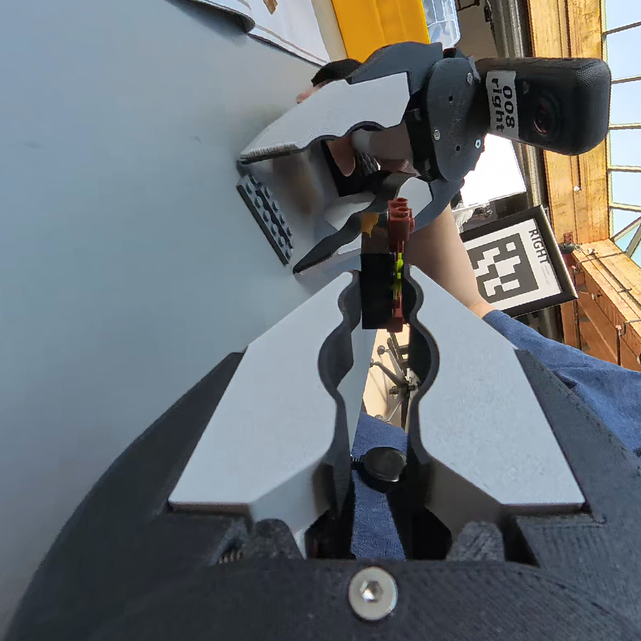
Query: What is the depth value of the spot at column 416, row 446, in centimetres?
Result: The spot at column 416, row 446 sits about 7.2 cm away.
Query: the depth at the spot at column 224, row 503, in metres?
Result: The depth is 0.069 m.
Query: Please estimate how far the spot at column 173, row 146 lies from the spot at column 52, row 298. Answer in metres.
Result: It's about 0.079 m.
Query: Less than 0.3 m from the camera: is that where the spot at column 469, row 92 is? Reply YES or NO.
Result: YES
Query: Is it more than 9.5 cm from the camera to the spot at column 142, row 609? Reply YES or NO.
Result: NO
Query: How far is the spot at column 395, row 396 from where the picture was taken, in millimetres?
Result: About 3260 mm from the camera.
